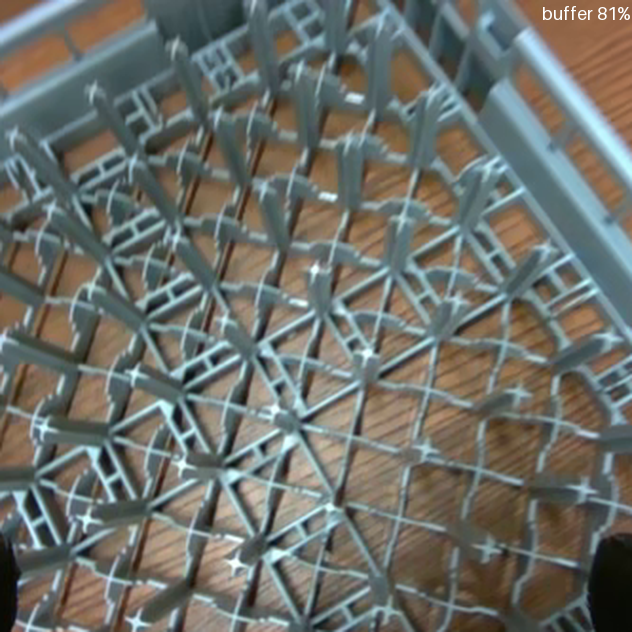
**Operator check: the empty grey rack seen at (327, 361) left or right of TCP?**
Right!

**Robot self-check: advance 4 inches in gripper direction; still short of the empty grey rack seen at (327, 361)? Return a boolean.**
true

